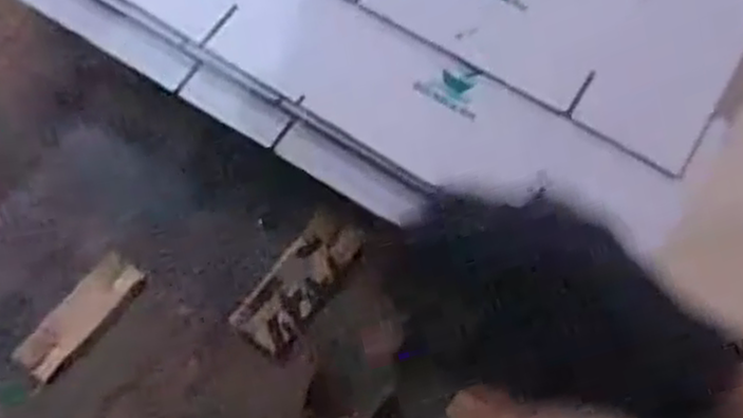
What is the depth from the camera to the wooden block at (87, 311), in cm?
49.9
